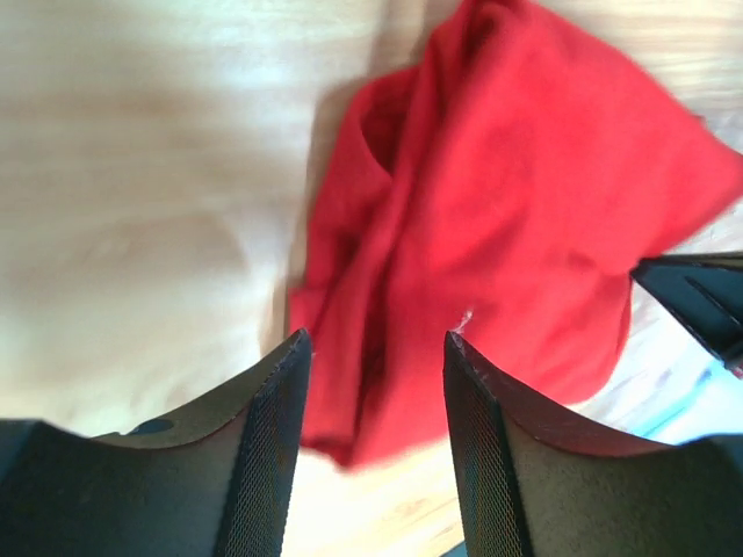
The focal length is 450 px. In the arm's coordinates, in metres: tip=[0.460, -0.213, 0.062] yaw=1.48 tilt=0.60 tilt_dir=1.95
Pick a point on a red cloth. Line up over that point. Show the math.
Red cloth: at (506, 173)
Where the gripper would land: (346, 310)
Offset right in the image ≈ 0.072 m
Offset up in the image ≈ 0.037 m
Image right, in the arm's axes = (cos(yaw), sin(yaw)) = (cos(1.48), sin(1.48)) = (0.091, 0.996)
Image up, in the arm's axes = (-sin(yaw), cos(yaw)) = (-0.996, 0.091)
Move = offset right × image right + offset up × image up = 0.072 × (0.091, 0.996) + 0.037 × (-0.996, 0.091) = (-0.030, 0.075) m
New position = tip + move = (0.460, -0.213) + (-0.030, 0.075) = (0.430, -0.138) m
Distance to move = √((-0.030)² + 0.075²) = 0.081 m
Already lined up (within 0.02 m)? 0.081 ≥ 0.02, so no
